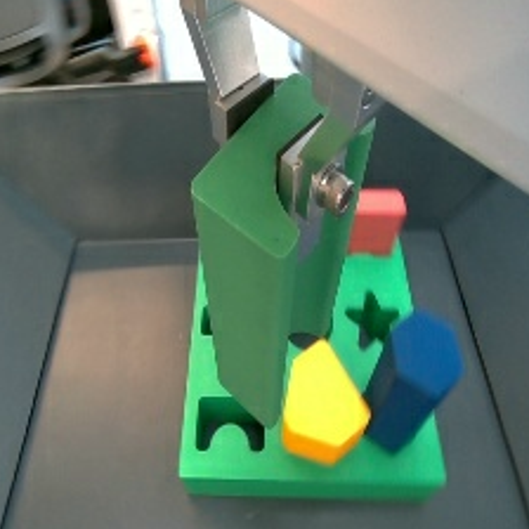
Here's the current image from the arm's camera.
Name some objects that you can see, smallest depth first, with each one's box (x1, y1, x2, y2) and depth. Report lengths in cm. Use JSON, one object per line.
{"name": "blue hexagonal block", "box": [366, 312, 463, 451], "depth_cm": 24.9}
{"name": "yellow pentagonal block", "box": [283, 340, 371, 465], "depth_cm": 28.6}
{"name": "green shape sorting board", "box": [179, 243, 446, 501], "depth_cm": 32.4}
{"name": "red block", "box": [347, 189, 406, 255], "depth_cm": 37.7}

